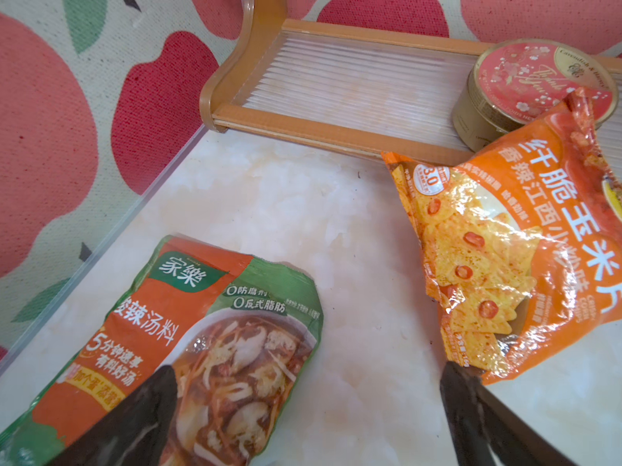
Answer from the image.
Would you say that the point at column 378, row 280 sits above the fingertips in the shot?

yes

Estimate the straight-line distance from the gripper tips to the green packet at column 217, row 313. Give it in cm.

~7.4 cm

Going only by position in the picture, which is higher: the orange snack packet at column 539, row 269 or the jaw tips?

the orange snack packet at column 539, row 269

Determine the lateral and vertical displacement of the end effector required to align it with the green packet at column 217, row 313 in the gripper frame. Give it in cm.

left: 5.0 cm, down: 2.1 cm

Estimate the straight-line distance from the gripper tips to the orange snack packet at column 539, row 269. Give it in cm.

~12.4 cm

